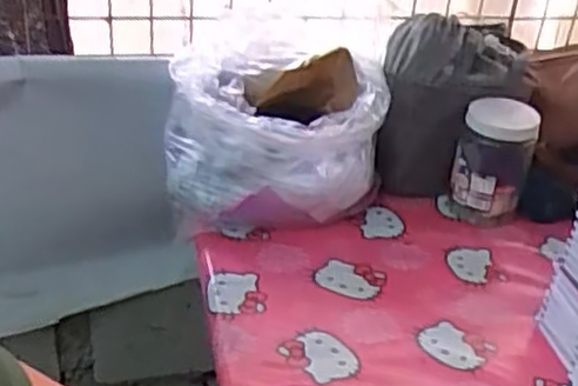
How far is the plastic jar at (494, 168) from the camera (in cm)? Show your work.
Edges: (509, 98), (475, 223)
Actual span ≈ 18.1 cm
Apparent span = √((509 − 475)² + (223 − 98)²) = 130 px
Focal length ≈ 800 px
Depth = focal length × actual span / apparent span = 800 × 18.1 / 130 = 111.4 cm
